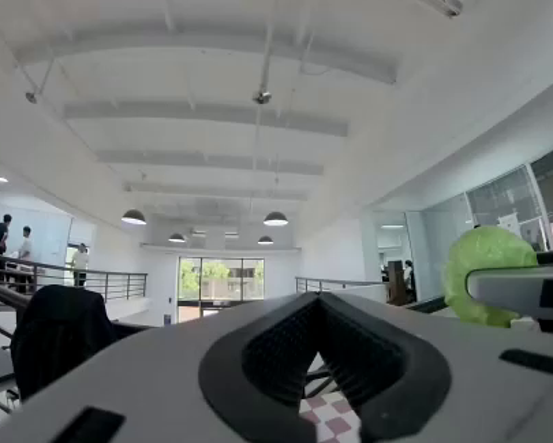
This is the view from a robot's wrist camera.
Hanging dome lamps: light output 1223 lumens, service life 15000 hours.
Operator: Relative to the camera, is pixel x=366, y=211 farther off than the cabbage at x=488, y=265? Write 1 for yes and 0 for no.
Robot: 1
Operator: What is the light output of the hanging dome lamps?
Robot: The hanging dome lamps have a light output of 1223 lumens.
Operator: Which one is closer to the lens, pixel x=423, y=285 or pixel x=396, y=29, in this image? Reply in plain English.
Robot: Of pixel x=423, y=285 and pixel x=396, y=29, nearest the camera position is pixel x=396, y=29.
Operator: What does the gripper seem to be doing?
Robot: It seems to be holding or reaching for a leafy green object that looks like a cabbage.
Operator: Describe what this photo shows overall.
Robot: The photo looks out over a bright, white indoor space with a beamed ceiling, hanging dome lamps and a large window at the far end. A few people stand near a railing on the left. Close to the camera there is a pale surface with dark gripper parts, and a bumpy light green object sits at the right.
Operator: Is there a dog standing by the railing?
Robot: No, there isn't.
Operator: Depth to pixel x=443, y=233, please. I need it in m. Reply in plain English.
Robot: Along the camera's viewing axis, pixel x=443, y=233 is 3.41 m out.
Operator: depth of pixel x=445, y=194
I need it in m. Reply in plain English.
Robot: The range from the camera to pixel x=445, y=194 is 3.15 m.
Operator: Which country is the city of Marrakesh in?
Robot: Morocco
